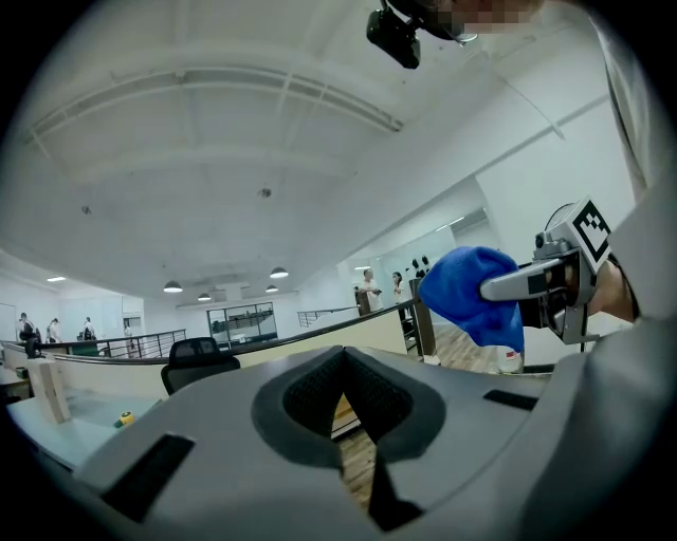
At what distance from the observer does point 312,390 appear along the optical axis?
2.85 inches

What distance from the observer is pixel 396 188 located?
223.9cm

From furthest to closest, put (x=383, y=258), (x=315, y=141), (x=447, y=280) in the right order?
(x=383, y=258)
(x=315, y=141)
(x=447, y=280)

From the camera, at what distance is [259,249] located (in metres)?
4.676

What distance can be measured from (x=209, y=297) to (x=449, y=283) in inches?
283.94

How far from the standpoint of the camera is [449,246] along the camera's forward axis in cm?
341.3

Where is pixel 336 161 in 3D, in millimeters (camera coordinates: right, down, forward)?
(-100, -2034, 2675)

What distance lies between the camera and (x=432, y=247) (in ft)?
12.470

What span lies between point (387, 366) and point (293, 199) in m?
3.680

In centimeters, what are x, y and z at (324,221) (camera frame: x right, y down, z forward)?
(-45.4, -120.1, 392.3)

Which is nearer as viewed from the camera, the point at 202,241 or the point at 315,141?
the point at 315,141

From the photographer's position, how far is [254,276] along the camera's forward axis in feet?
19.832

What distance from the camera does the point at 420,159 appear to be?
1.817 metres

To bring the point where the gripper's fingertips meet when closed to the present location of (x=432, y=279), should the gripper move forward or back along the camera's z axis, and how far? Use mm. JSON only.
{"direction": "forward", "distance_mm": 100}

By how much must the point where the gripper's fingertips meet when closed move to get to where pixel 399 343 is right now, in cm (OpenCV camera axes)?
(63.0, 79.0, 152.4)

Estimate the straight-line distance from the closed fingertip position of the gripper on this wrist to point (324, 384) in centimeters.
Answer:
3.7

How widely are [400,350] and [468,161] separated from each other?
232.8cm

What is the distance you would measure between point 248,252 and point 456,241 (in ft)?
19.825

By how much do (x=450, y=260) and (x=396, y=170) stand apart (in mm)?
2581

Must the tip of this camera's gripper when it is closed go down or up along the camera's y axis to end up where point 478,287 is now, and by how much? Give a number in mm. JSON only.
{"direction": "up", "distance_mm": 31}

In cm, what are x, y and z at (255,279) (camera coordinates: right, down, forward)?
(-357.8, 44.4, 610.7)

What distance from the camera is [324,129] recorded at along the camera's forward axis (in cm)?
196.1

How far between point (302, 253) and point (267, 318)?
10.643 ft

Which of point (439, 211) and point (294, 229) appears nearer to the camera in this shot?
point (439, 211)

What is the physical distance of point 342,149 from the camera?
238.8 cm

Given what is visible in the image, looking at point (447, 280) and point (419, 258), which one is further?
point (419, 258)

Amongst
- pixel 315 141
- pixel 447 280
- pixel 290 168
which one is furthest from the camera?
pixel 290 168
